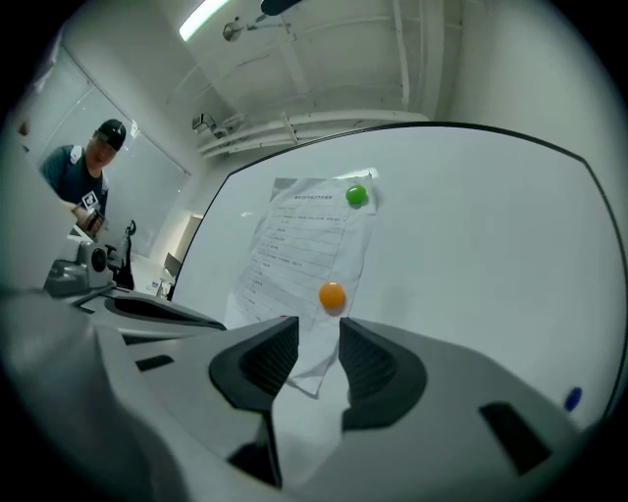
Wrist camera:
**Question:** Camera-to-orange magnet at (332, 295) range, in millimetres? No need to be exact.
**Answer:** 159 mm

**Question:** What depth does the camera see the surface at (201, 171) at, in millimetres? No need to be exact.
**Answer:** 2079 mm

**Question:** Estimate the distance that separates the surface at (201, 171) and the orange magnet at (332, 295). Measure in millimetres. No need to be exact.
**Answer:** 3184 mm

